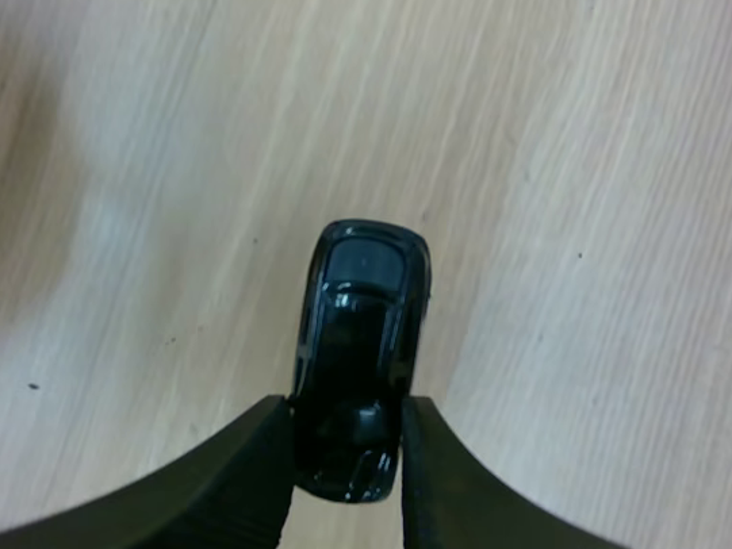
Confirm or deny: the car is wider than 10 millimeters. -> Yes
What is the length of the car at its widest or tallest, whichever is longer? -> Approximately 66 millimeters
